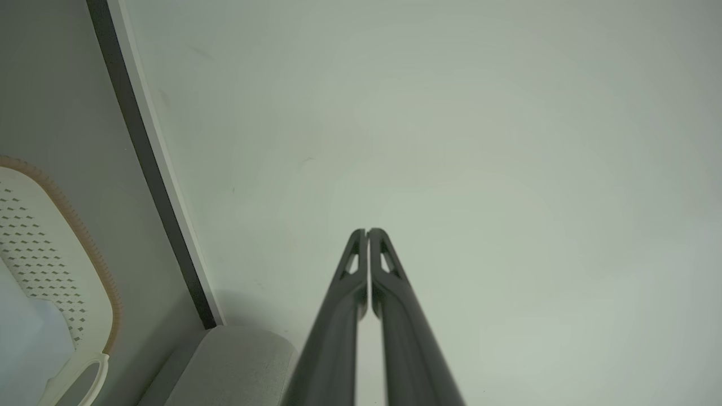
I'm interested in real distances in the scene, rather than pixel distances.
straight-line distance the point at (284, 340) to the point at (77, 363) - 435 millimeters
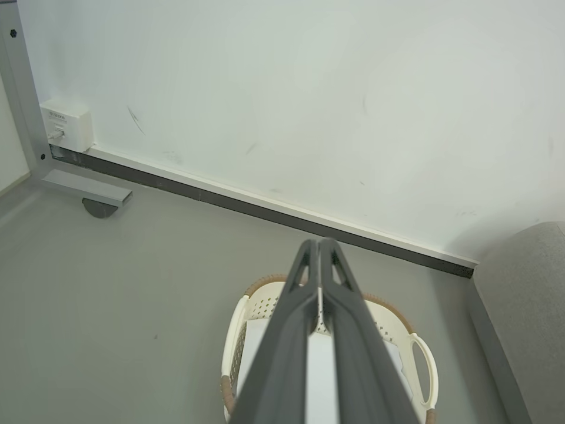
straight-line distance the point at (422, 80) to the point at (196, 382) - 689 millimeters
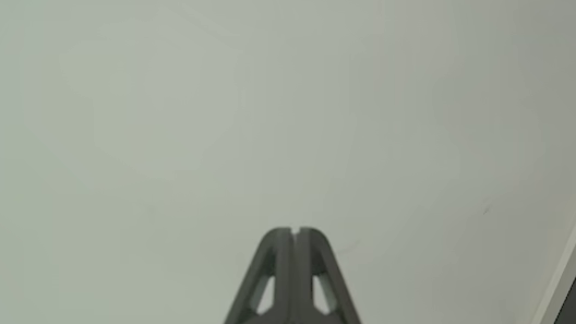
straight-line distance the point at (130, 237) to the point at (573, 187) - 560 millimeters
